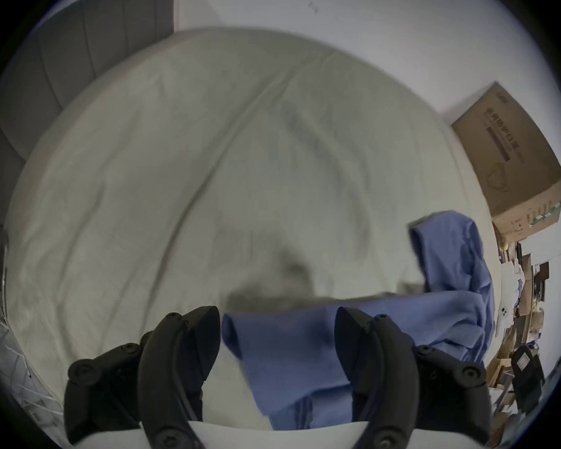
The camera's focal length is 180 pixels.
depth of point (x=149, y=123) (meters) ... 0.136
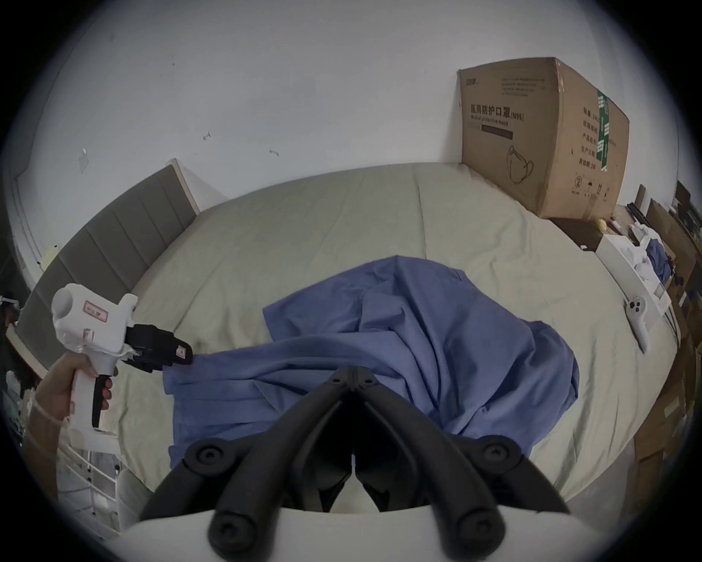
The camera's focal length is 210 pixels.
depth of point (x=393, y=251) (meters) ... 0.388
